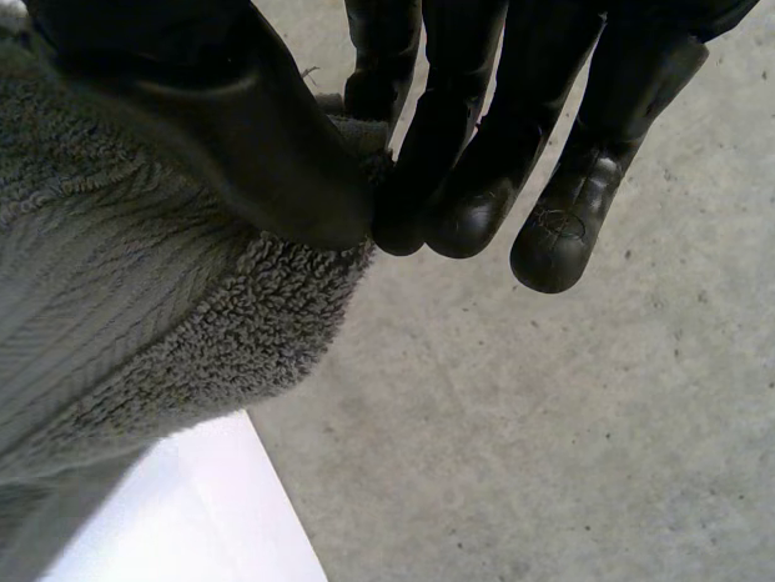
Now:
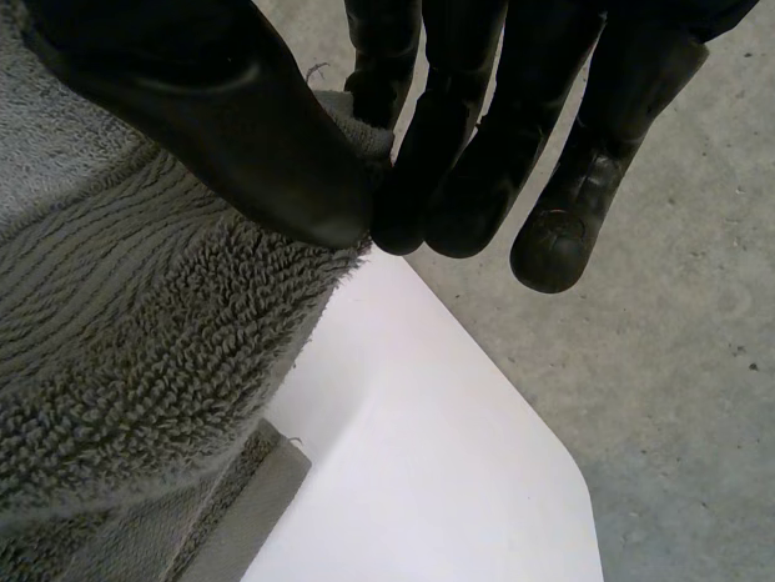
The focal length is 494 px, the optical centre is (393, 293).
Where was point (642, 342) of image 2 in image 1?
[392, 511]
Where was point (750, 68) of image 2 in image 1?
[481, 351]
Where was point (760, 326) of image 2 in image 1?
[467, 518]
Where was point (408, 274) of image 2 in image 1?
[242, 422]
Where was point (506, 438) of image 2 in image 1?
[265, 565]
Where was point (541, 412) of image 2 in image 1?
[316, 546]
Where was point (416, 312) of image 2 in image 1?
[231, 457]
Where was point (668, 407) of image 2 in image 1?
[402, 563]
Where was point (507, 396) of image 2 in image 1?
[287, 530]
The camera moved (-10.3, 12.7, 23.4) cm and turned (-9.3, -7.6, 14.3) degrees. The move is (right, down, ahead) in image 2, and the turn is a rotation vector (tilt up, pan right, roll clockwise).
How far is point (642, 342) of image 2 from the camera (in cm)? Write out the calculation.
Match in image 1: (392, 511)
Lens distortion: small
Corrected for the turn = (392, 511) rotated by (9.3, 7.6, -14.3) degrees = (498, 410)
Parallax in x = 498 - 642 = -144 px
Pixels from centre = 498 - 393 = 105 px
Depth = (focal length · move right - pixels from centre · move ahead) / parallax = (494 · (-10.3) - 105 · 23.4) / (-144) = (-5088.2 - 2457) / (-144) = -7545.2 / (-144) = 52.4 cm
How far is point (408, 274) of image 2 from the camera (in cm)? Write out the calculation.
Match in image 1: (242, 422)
Lens distortion: small
Corrected for the turn = (242, 422) rotated by (9.3, 7.6, -14.3) degrees = (339, 361)
Parallax in y = 361 - 274 = 87 px
Pixels from centre = 361 - 293 = 68 px
Depth = (focal length · move down - pixels from centre · move ahead) / parallax = (494 · 12.7 - 68 · 23.4) / 87 = (6273.8 - 1591.2) / 87 = 4682.6 / 87 = 53.8 cm
